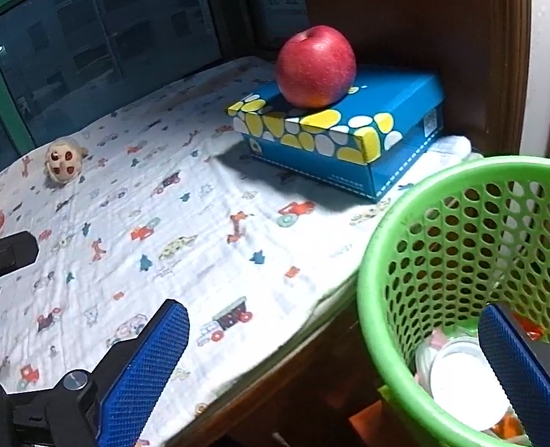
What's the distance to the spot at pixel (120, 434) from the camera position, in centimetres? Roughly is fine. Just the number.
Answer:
7
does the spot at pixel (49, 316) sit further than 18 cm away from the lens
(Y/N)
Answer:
Y
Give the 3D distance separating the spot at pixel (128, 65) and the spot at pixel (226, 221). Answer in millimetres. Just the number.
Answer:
623
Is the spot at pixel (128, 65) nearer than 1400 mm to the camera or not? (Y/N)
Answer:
Y
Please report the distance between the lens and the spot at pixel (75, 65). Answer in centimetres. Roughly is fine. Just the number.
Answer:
71
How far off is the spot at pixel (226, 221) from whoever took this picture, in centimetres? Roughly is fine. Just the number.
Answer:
42
